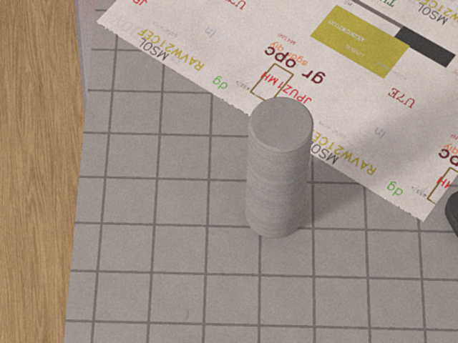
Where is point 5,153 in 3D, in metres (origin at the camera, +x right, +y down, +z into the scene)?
(-0.297, -0.023, 1.661)

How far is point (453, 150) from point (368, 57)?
0.071 m

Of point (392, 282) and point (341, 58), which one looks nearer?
point (392, 282)

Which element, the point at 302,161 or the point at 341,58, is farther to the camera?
the point at 341,58

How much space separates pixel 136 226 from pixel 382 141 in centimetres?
13.6

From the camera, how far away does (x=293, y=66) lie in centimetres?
67.3

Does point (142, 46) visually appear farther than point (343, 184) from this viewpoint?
Yes

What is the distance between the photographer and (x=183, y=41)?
0.680m

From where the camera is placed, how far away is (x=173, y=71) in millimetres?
671

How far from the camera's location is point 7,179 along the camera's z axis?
5.387 feet

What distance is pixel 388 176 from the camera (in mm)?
640

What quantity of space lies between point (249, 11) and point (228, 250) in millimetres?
148

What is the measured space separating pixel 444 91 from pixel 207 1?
140 mm

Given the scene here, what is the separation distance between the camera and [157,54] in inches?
26.62

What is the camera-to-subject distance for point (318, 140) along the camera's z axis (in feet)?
2.133

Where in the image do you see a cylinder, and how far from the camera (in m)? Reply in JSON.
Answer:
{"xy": [278, 166], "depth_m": 0.558}

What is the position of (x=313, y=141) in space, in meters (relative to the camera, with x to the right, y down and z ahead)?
(0.044, -0.016, 0.650)

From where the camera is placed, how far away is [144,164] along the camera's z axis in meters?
0.642
